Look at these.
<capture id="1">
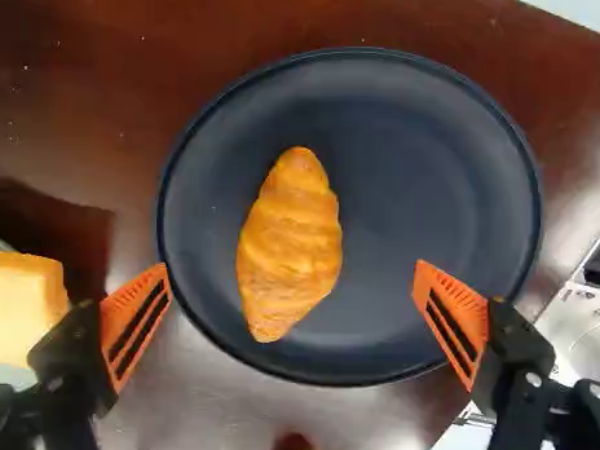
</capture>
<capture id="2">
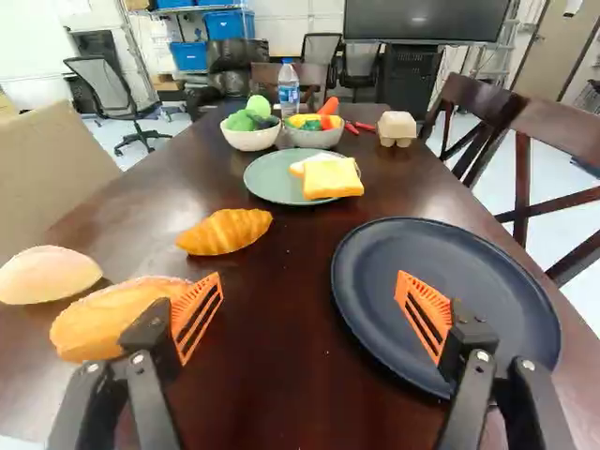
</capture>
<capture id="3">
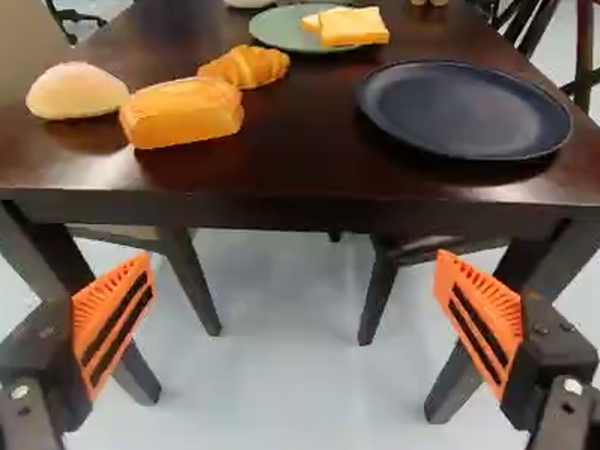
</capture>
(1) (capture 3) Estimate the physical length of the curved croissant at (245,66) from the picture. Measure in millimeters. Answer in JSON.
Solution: {"value_mm": 128}
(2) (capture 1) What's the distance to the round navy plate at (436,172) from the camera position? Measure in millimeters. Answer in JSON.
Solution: {"value_mm": 194}
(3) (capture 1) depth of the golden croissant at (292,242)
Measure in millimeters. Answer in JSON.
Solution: {"value_mm": 176}
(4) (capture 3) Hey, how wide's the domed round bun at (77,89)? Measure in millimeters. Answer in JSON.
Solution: {"value_mm": 65}
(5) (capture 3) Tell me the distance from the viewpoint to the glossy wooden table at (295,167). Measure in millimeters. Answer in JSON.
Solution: {"value_mm": 376}
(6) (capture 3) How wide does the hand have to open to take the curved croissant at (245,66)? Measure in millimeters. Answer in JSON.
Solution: {"value_mm": 66}
